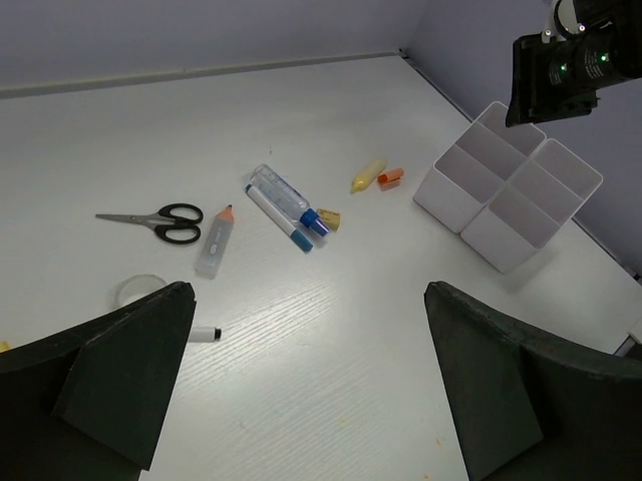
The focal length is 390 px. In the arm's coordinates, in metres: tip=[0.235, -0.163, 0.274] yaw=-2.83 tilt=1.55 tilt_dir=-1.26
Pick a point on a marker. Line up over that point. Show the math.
Marker: at (268, 207)
Going straight down, the gripper lands at: (238, 437)
Error right in the image ~ 0.002 m
Error up in the image ~ 0.274 m
Image right, in the arm's axes = (cos(yaw), sin(yaw)) = (cos(-2.83), sin(-2.83)) = (-0.952, -0.307)
Image up, in the arm's axes = (-sin(yaw), cos(yaw)) = (0.307, -0.952)
Move = error right * image right + error up * image up = 0.002 * (-0.952, -0.307) + 0.274 * (0.307, -0.952) = (0.082, -0.261) m
Target = tip + move = (0.235, -0.163) + (0.082, -0.261) = (0.317, -0.424) m
Length of the move = sqrt(0.082**2 + (-0.261)**2) = 0.274 m
Lined up before the move (within 0.02 m)? 0.274 >= 0.02, so no
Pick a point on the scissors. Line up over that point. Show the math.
Scissors: at (164, 220)
Going straight down, the gripper lands at: (238, 437)
Error right in the image ~ -0.118 m
Error up in the image ~ 0.225 m
Image right, in the arm's axes = (cos(yaw), sin(yaw)) = (cos(-2.83), sin(-2.83)) = (-0.952, -0.307)
Image up, in the arm's axes = (-sin(yaw), cos(yaw)) = (0.307, -0.952)
Move = error right * image right + error up * image up = -0.118 * (-0.952, -0.307) + 0.225 * (0.307, -0.952) = (0.181, -0.178) m
Target = tip + move = (0.235, -0.163) + (0.181, -0.178) = (0.416, -0.341) m
Length of the move = sqrt(0.181**2 + (-0.178)**2) = 0.254 m
Lined up before the move (within 0.02 m)? 0.254 >= 0.02, so no
